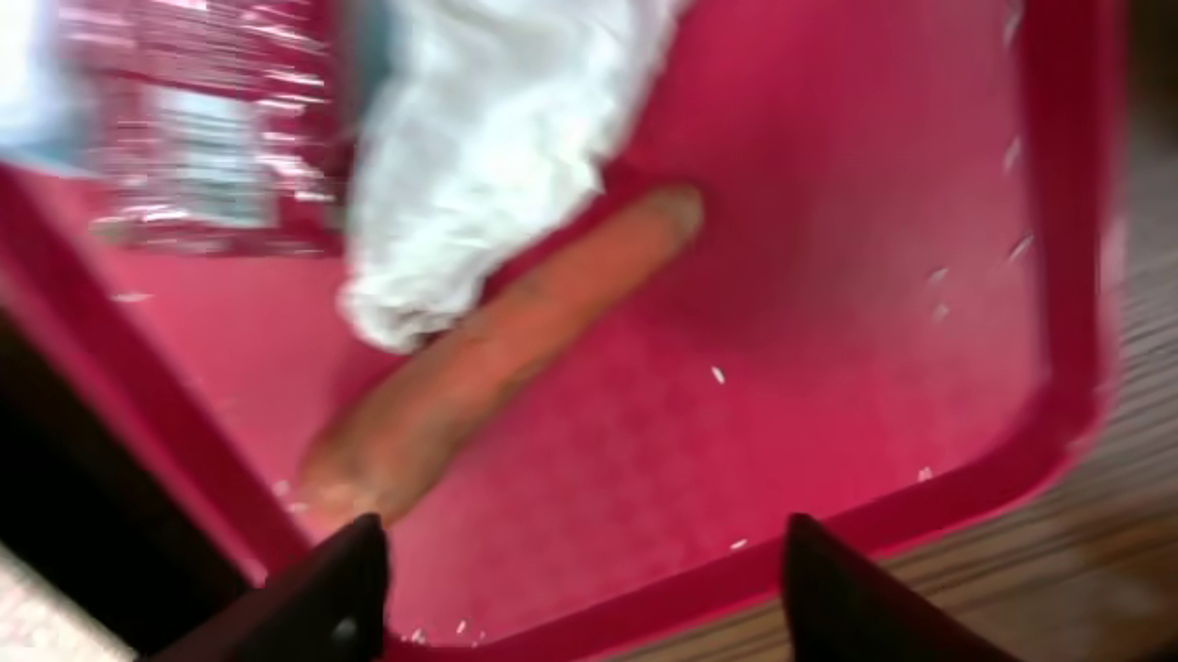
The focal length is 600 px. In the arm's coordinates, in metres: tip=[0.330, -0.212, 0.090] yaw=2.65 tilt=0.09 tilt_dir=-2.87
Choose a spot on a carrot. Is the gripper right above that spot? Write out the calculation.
Carrot: pixel (497, 350)
Spot straight below the gripper: (568, 345)
Error right in the picture ≈ -0.020 m
Error up in the picture ≈ 0.002 m
Picture right, in the arm's axes = (cos(yaw), sin(yaw)) = (cos(2.65), sin(2.65)) = (-0.882, 0.472)
Picture up, in the arm's axes = (-sin(yaw), cos(yaw)) = (-0.472, -0.882)
Move = error right · picture right + error up · picture up = -0.020 · (-0.882, 0.472) + 0.002 · (-0.472, -0.882) = (0.017, -0.011) m
Target = tip + move = (0.330, -0.212) + (0.017, -0.011) = (0.347, -0.223) m
Length of the move = √(0.017² + (-0.011)²) = 0.02025 m
Lined up (within 0.02 m)? 0.02025 ≥ 0.02, so no
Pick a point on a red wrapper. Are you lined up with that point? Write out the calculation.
Red wrapper: pixel (203, 127)
Spot straight below the gripper: (568, 345)
Error right in the picture ≈ -0.075 m
Error up in the picture ≈ 0.060 m
Picture right, in the arm's axes = (cos(yaw), sin(yaw)) = (cos(2.65), sin(2.65)) = (-0.882, 0.472)
Picture up, in the arm's axes = (-sin(yaw), cos(yaw)) = (-0.472, -0.882)
Move = error right · picture right + error up · picture up = -0.075 · (-0.882, 0.472) + 0.060 · (-0.472, -0.882) = (0.038, -0.088) m
Target = tip + move = (0.330, -0.212) + (0.038, -0.088) = (0.368, -0.300) m
Length of the move = √(0.038² + (-0.088)²) = 0.096 m
Lined up (within 0.02 m)? 0.096 ≥ 0.02, so no
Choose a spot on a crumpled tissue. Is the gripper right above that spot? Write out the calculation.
Crumpled tissue: pixel (497, 149)
Spot straight below the gripper: (568, 345)
Error right in the picture ≈ -0.017 m
Error up in the picture ≈ 0.053 m
Picture right, in the arm's axes = (cos(yaw), sin(yaw)) = (cos(2.65), sin(2.65)) = (-0.882, 0.472)
Picture up, in the arm's axes = (-sin(yaw), cos(yaw)) = (-0.472, -0.882)
Move = error right · picture right + error up · picture up = -0.017 · (-0.882, 0.472) + 0.053 · (-0.472, -0.882) = (-0.010, -0.055) m
Target = tip + move = (0.330, -0.212) + (-0.010, -0.055) = (0.320, -0.267) m
Length of the move = √((-0.010)² + (-0.055)²) = 0.056 m
Lined up (within 0.02 m)? 0.056 ≥ 0.02, so no
